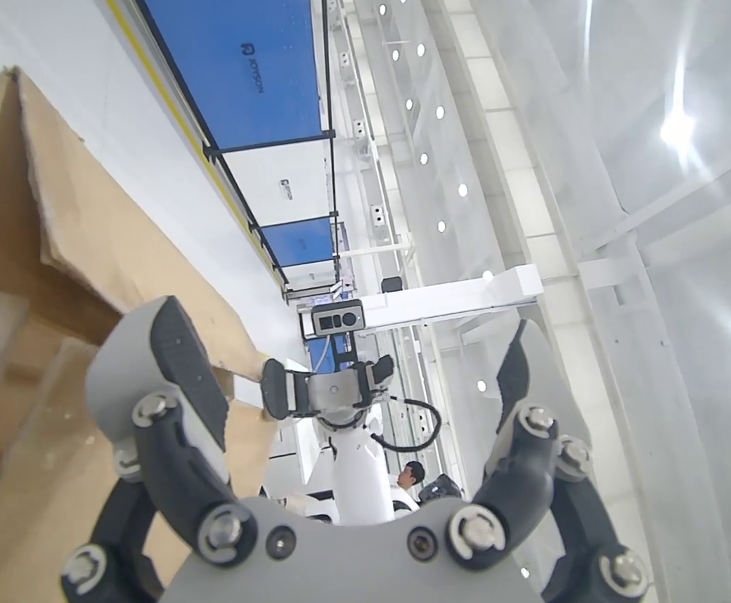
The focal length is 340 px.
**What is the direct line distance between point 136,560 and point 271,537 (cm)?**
About 3 centimetres.

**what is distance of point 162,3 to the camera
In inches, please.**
I'd say 70 inches.

